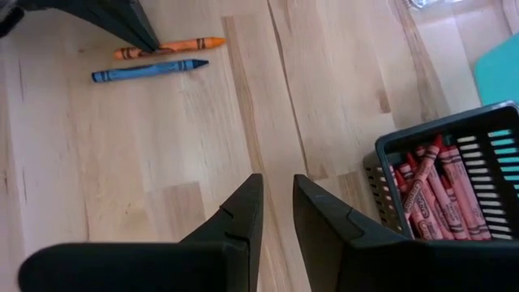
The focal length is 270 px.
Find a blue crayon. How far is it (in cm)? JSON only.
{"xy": [175, 66], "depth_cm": 21.5}
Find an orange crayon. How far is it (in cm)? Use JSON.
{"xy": [208, 43], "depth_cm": 22.0}
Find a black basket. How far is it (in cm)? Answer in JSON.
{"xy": [480, 130], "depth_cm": 20.5}
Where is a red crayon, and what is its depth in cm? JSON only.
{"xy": [452, 149], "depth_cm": 22.2}
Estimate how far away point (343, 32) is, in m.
0.238
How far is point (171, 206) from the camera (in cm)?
20.6
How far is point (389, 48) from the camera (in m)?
0.240
